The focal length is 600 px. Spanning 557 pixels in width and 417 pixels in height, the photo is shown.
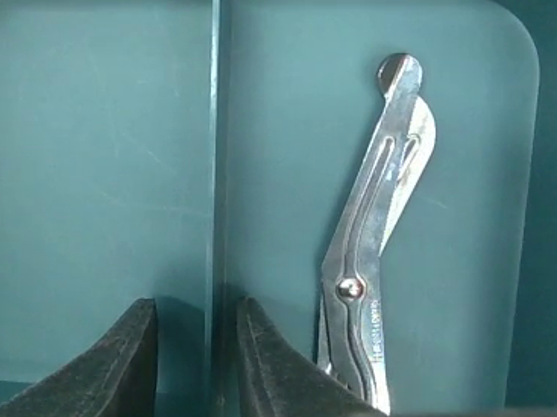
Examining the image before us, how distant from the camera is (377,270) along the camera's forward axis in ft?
0.496

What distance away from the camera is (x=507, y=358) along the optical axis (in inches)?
6.07

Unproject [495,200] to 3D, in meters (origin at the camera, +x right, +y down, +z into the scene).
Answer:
(0.052, -0.002, 0.150)

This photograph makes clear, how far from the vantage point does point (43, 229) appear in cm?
15.0

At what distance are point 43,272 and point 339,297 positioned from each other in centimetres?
7.7

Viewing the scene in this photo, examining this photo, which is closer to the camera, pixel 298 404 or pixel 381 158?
pixel 298 404

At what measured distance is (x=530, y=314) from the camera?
0.145 meters

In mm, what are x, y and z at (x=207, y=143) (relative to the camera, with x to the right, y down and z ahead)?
(-18, -16, 147)

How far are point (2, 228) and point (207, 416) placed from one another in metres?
0.072

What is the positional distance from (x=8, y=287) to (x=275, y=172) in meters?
0.077

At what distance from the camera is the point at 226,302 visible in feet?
0.500

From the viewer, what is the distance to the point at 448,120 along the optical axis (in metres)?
0.147

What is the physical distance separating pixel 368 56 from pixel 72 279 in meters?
0.093

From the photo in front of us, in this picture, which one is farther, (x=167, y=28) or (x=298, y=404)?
(x=167, y=28)

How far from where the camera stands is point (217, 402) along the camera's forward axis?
14.9 cm

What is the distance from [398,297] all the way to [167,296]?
0.193ft

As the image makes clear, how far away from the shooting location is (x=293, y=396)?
3.30 inches

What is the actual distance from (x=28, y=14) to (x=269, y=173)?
0.235ft

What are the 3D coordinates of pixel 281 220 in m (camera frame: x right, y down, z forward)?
(0.001, 0.003, 0.150)

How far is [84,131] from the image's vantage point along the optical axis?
14.7 cm
